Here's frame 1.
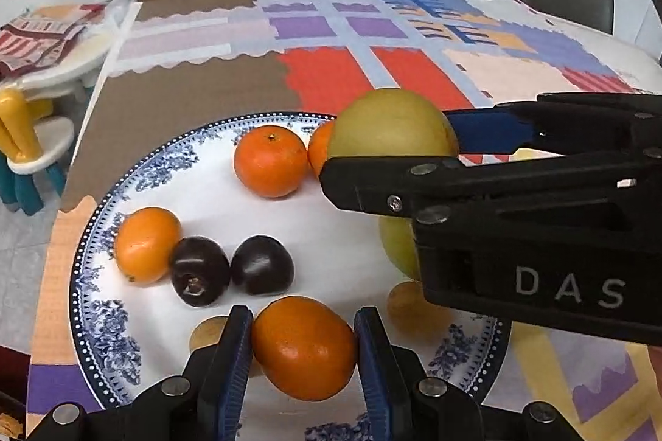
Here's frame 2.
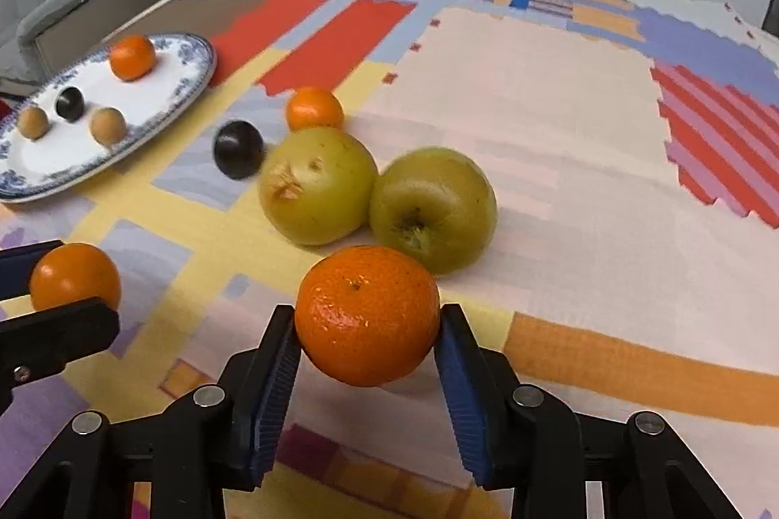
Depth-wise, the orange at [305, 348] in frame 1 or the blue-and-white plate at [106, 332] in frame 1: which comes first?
orange

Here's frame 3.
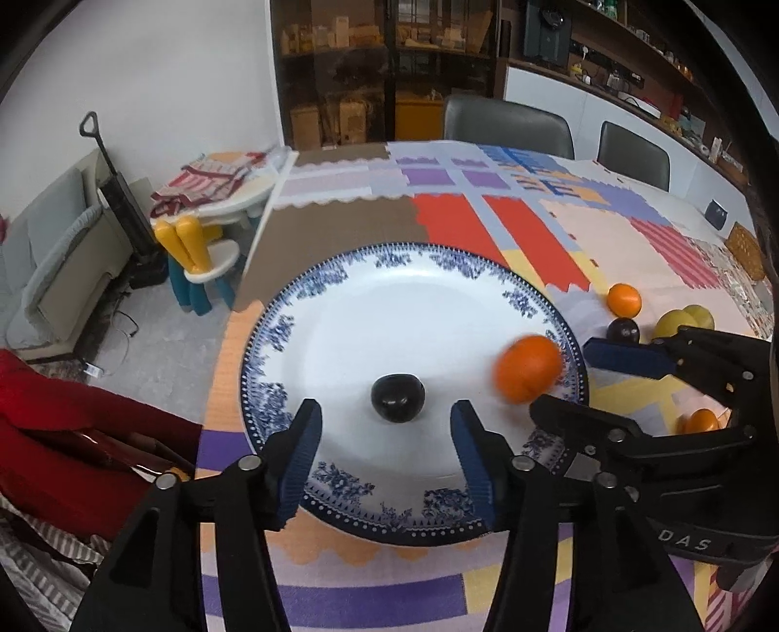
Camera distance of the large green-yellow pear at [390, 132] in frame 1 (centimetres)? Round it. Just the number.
12

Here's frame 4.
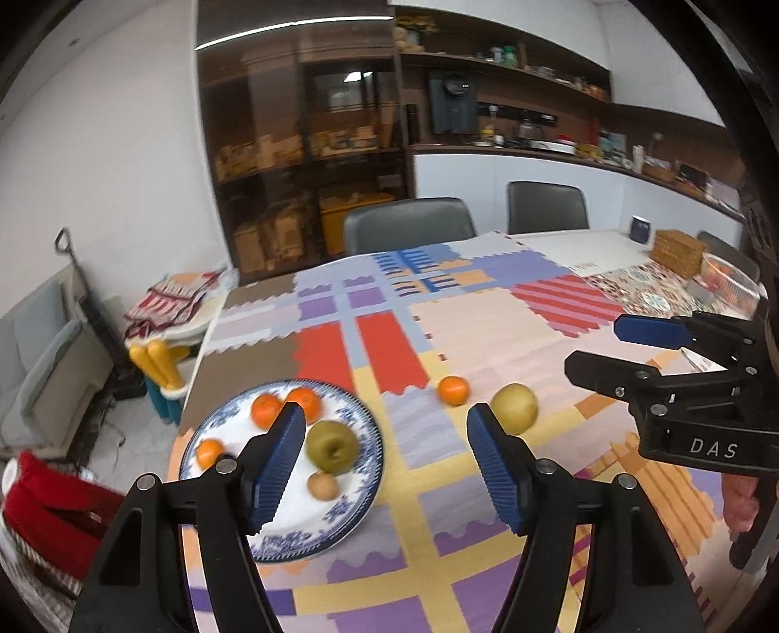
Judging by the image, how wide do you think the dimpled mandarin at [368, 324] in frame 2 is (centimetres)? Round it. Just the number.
4

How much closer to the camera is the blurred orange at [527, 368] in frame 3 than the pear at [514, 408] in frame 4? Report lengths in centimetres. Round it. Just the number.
10

